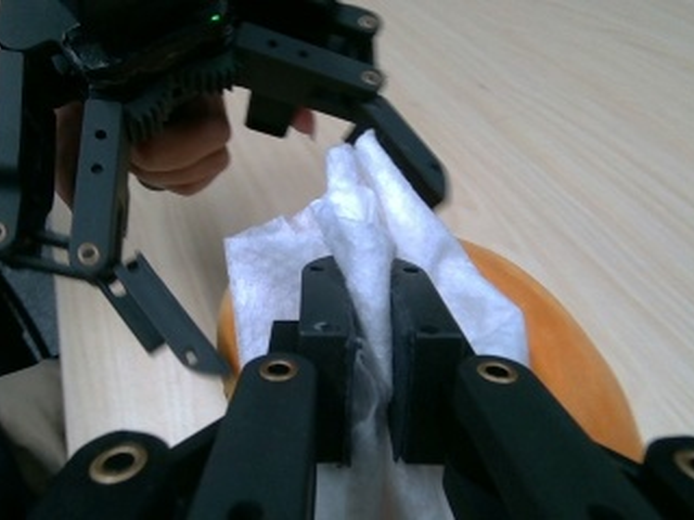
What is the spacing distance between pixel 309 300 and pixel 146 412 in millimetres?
179

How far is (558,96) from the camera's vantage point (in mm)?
375

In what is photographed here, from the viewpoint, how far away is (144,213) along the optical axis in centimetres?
31.4

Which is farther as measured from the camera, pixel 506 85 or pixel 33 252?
pixel 506 85

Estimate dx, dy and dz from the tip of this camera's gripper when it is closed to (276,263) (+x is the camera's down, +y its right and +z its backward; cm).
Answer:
(-0.8, -1.8, -0.6)

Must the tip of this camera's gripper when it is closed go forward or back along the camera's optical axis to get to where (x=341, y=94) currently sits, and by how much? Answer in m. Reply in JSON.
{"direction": "forward", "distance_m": 0.043}

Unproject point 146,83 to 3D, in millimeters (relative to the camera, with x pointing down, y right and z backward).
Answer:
(-52, -59, -135)

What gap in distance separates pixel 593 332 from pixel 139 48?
0.23m

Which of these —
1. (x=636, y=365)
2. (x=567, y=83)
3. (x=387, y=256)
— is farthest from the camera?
(x=567, y=83)

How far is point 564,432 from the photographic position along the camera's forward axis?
58mm

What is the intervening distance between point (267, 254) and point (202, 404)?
0.14 metres

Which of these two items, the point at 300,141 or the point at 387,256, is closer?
the point at 387,256

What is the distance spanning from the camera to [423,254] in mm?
120

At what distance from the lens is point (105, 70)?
12.6cm

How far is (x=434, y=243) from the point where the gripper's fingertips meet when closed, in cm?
2.8

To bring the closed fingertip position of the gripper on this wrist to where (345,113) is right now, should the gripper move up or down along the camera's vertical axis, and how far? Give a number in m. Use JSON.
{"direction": "up", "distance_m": 0.058}

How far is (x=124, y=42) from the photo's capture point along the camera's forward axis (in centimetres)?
12.9

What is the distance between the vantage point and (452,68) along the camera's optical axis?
1.342 feet

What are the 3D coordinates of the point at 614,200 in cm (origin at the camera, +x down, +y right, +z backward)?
(-3.7, 16.4, -30.1)

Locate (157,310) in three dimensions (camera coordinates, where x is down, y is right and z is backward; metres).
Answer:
(0.013, -0.049, -0.118)

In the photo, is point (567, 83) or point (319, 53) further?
point (567, 83)

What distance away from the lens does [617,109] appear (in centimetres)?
36.0

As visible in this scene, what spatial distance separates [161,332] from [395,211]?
0.07 meters

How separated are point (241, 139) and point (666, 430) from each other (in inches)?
12.35

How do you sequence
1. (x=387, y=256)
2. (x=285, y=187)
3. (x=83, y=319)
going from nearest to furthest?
(x=387, y=256)
(x=83, y=319)
(x=285, y=187)

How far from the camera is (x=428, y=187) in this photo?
0.15 metres

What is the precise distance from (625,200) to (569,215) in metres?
0.04
